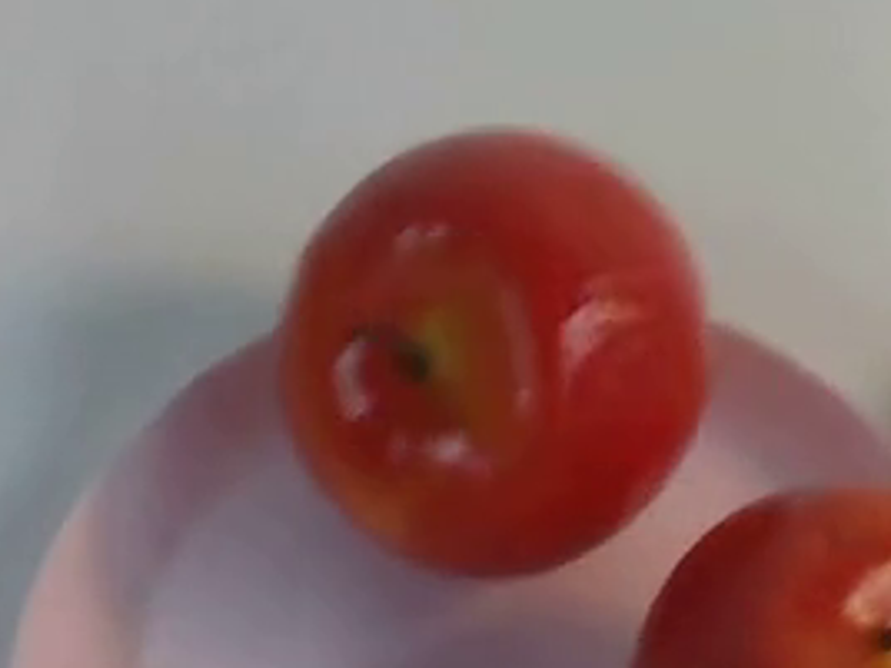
The apple located at (490, 347) — how wide is it in reality?
Around 0.074 m
